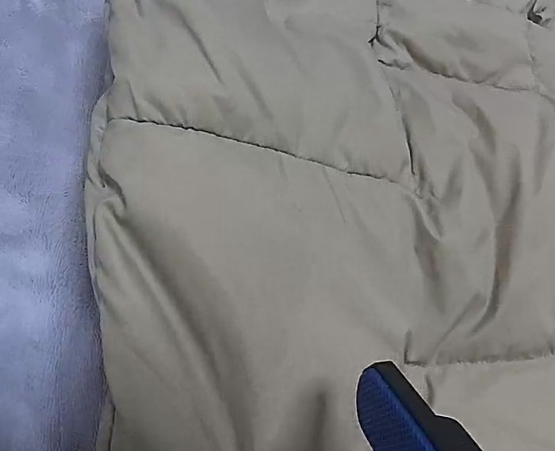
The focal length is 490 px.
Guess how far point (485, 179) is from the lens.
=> approximately 17.3 centimeters
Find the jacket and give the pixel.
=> (384, 236)
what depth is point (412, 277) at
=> approximately 15.9 centimeters
